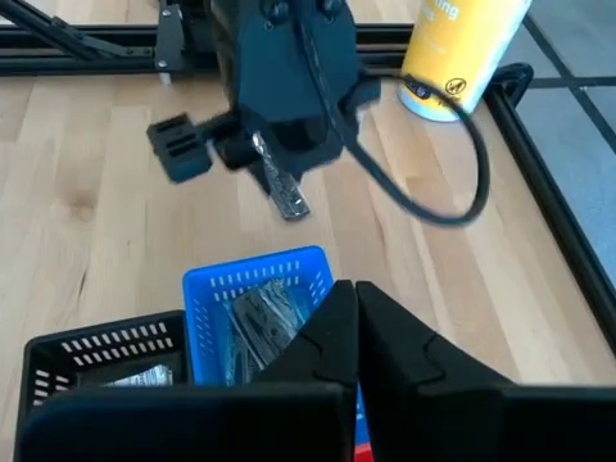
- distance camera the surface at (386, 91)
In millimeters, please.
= 548
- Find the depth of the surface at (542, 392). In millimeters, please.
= 36
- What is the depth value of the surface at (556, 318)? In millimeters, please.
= 394
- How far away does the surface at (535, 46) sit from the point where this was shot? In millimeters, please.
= 2091
